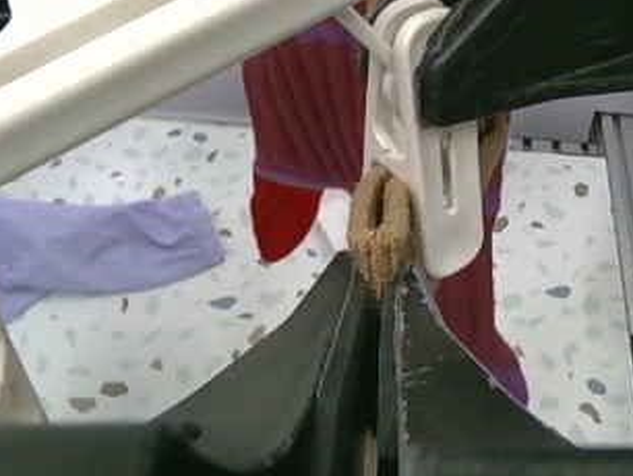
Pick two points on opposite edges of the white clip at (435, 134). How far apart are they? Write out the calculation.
Real size ≈ 2.0 cm
Endpoints: (367, 140), (476, 132)
Size in pixels = sqrt((476 - 367)^2 + (140 - 132)^2) = 109 px
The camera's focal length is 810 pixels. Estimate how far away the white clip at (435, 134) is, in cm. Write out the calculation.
Depth = focal length * real size / size in pixels = 810 * 2.0 / 109 = 14.9 cm
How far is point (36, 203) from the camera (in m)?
0.647
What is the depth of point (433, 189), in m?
0.144
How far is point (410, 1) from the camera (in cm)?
13.5
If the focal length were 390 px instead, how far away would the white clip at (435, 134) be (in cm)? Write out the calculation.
Depth = focal length * real size / size in pixels = 390 * 2.0 / 109 = 7.2 cm
